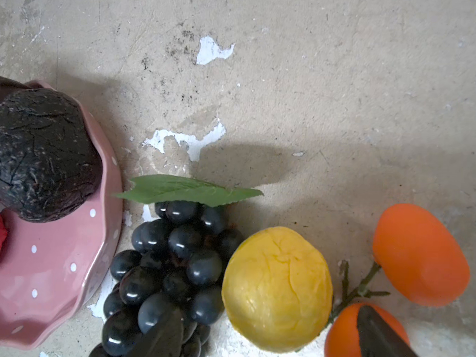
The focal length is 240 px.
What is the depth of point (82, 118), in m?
0.168
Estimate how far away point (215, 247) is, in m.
0.136
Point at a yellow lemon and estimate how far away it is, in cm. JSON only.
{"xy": [276, 291], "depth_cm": 10.4}
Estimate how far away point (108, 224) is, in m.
0.164
